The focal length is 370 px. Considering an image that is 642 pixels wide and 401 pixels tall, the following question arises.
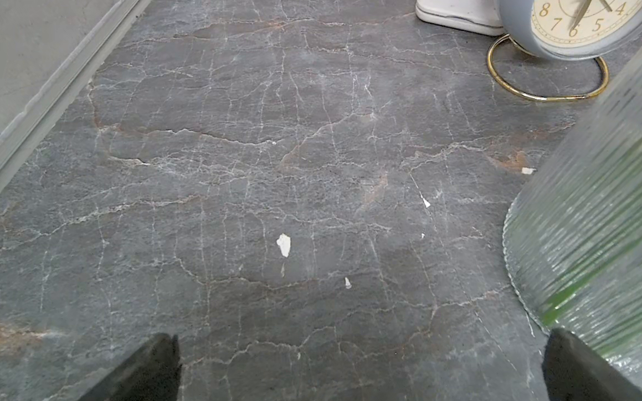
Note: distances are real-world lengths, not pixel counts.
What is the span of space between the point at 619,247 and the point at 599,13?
0.14 m

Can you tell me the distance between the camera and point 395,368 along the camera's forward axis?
0.15 metres

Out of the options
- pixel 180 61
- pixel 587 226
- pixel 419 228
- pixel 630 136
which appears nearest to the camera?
pixel 630 136

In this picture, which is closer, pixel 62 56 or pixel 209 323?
pixel 209 323

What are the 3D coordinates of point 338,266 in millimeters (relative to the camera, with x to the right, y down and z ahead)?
(9, 27, 174)

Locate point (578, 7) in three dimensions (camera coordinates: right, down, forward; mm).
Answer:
(137, -96, 174)

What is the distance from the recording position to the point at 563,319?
139 millimetres

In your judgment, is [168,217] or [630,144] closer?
[630,144]

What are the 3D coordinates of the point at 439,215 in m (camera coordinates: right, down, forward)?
(0.059, 0.006, 0.180)

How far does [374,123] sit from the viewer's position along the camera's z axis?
8.30 inches

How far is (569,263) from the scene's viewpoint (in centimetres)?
12.8

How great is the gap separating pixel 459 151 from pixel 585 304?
93 millimetres

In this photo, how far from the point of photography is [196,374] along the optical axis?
0.525 ft

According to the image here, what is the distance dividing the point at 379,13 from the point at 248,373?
228 millimetres

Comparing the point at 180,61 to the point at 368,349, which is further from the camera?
the point at 180,61

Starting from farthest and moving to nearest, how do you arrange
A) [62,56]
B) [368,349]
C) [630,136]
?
[62,56] → [368,349] → [630,136]

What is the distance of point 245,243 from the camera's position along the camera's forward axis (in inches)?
7.22

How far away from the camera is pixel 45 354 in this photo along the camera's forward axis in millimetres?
169

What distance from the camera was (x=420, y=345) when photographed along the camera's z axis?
0.15 m

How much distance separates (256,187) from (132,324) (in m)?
0.07

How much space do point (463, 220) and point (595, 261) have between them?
0.07 metres

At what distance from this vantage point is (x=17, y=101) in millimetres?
299

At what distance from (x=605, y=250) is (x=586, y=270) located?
0.01 m
